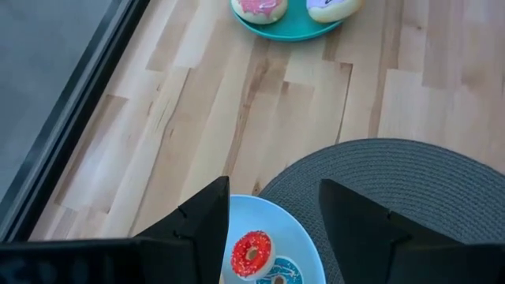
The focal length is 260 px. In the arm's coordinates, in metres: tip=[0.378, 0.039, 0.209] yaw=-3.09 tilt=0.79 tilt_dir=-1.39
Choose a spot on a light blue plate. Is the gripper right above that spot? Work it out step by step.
Light blue plate: pixel (304, 252)
Spot straight below the gripper: (287, 233)
Error right in the picture ≈ 0.016 m
Error up in the picture ≈ -0.019 m
Picture right, in the arm's axes = (cos(yaw), sin(yaw)) = (cos(-3.09), sin(-3.09)) = (-0.999, -0.052)
Picture up, in the arm's axes = (-sin(yaw), cos(yaw)) = (0.052, -0.999)
Move = error right × picture right + error up × picture up = 0.016 × (-0.999, -0.052) + (-0.019) × (0.052, -0.999) = (-0.017, 0.018) m
Goal = tip + move = (0.378, 0.039) + (-0.017, 0.018) = (0.361, 0.057) m
Length of the move = √((-0.017)² + 0.018²) = 0.025 m
Lined up (within 0.02 m)? 0.025 ≥ 0.02, so no
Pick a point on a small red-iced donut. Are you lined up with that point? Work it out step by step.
Small red-iced donut: pixel (252, 252)
Spot straight below the gripper: (287, 233)
Error right in the picture ≈ -0.036 m
Error up in the picture ≈ -0.019 m
Picture right, in the arm's axes = (cos(yaw), sin(yaw)) = (cos(-3.09), sin(-3.09)) = (-0.999, -0.052)
Picture up, in the arm's axes = (-sin(yaw), cos(yaw)) = (0.052, -0.999)
Move = error right × picture right + error up × picture up = -0.036 × (-0.999, -0.052) + (-0.019) × (0.052, -0.999) = (0.035, 0.021) m
Goal = tip + move = (0.378, 0.039) + (0.035, 0.021) = (0.413, 0.060) m
Length of the move = √(0.035² + 0.021²) = 0.041 m
Lined up (within 0.02 m)? 0.041 ≥ 0.02, so no
